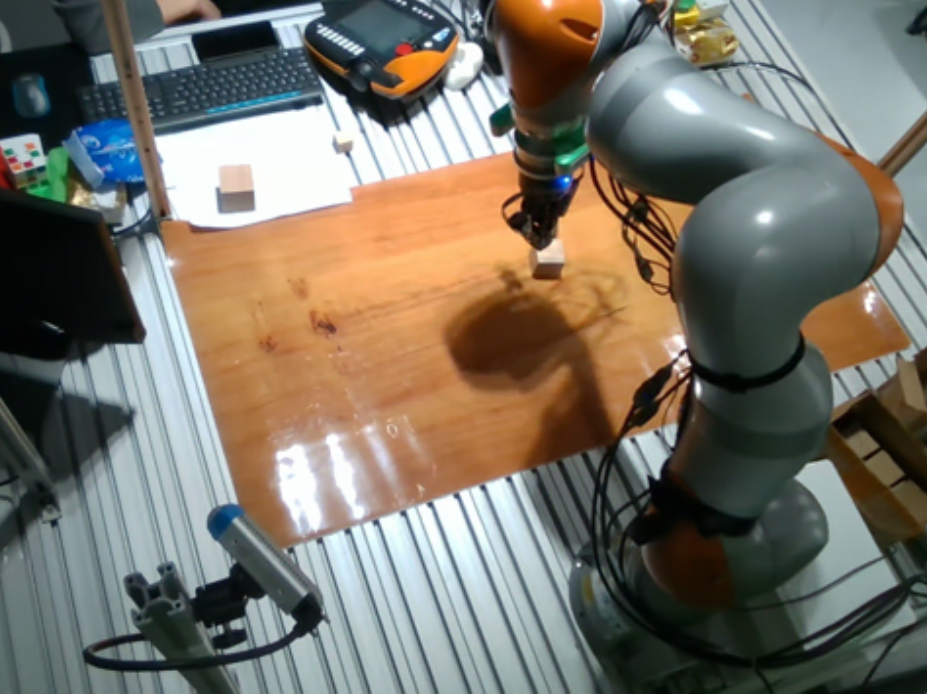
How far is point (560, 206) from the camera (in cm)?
128.0
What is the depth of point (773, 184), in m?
0.77
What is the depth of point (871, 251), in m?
0.77
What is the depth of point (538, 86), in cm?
104.5
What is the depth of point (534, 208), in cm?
124.5
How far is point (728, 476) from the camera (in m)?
0.90
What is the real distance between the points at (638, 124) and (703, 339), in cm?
22.4
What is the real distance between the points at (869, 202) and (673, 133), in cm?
18.8
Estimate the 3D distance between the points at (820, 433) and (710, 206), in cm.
26.8
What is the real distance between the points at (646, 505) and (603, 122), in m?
0.42
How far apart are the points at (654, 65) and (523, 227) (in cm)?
38.9
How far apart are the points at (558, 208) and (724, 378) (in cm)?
49.9
